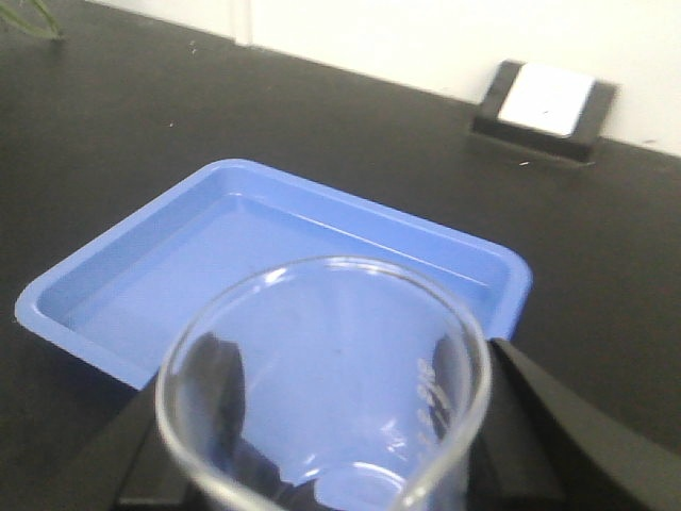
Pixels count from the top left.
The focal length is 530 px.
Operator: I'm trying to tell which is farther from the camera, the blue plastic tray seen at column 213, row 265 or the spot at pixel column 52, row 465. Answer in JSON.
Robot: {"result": "blue plastic tray seen at column 213, row 265"}
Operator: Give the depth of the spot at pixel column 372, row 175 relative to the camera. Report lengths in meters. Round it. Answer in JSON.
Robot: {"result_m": 0.58}
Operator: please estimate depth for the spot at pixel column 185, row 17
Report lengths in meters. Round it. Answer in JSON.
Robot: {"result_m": 0.93}
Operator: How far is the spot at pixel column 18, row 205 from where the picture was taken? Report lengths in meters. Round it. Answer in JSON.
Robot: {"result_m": 0.51}
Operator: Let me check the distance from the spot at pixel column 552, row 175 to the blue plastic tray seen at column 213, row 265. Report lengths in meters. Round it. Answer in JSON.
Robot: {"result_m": 0.40}
